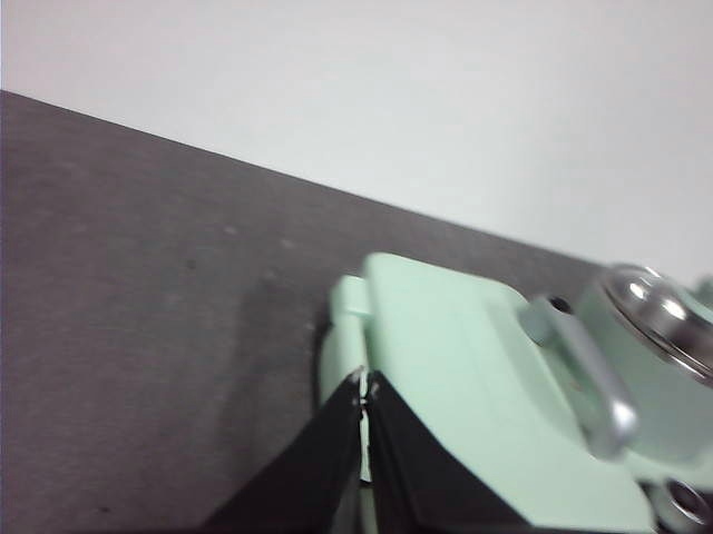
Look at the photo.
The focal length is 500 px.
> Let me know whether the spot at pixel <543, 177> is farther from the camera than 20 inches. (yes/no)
yes
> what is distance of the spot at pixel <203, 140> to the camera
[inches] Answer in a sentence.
The distance between the camera and the spot at pixel <203, 140> comes out to 27 inches.
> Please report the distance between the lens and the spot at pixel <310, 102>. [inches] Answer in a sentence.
The spot at pixel <310, 102> is at a depth of 27 inches.
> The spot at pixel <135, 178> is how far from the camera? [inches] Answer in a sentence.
From the lens, the spot at pixel <135, 178> is about 22 inches away.
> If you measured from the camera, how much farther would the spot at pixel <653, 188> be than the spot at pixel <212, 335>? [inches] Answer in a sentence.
Along the optical axis, the spot at pixel <653, 188> is offset behind the spot at pixel <212, 335> by 16 inches.
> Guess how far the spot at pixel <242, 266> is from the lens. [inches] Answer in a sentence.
The distance from the camera to the spot at pixel <242, 266> is 20 inches.
